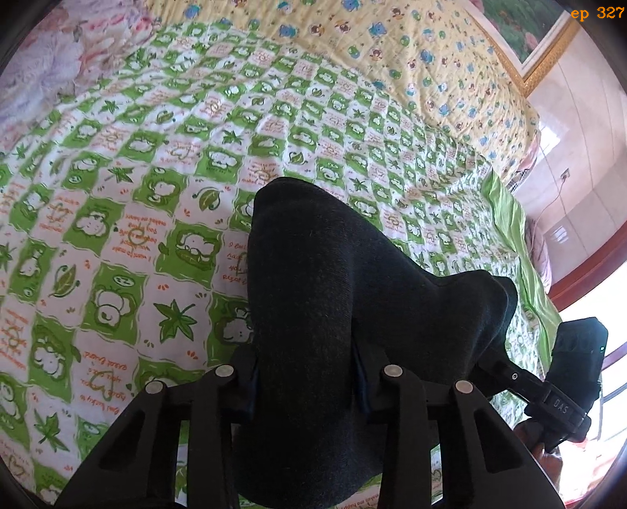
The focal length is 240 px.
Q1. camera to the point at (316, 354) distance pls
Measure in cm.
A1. 8.4

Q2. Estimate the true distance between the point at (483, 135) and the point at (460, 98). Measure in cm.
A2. 17.1

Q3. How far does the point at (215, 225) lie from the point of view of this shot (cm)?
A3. 16.9

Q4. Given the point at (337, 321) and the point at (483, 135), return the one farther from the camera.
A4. point at (483, 135)

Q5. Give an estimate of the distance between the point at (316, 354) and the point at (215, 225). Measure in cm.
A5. 12.8

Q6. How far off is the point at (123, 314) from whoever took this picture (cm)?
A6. 10.7

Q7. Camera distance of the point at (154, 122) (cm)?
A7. 18.1

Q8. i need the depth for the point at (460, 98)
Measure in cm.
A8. 42.8

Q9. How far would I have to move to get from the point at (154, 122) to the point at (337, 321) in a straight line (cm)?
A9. 25.5

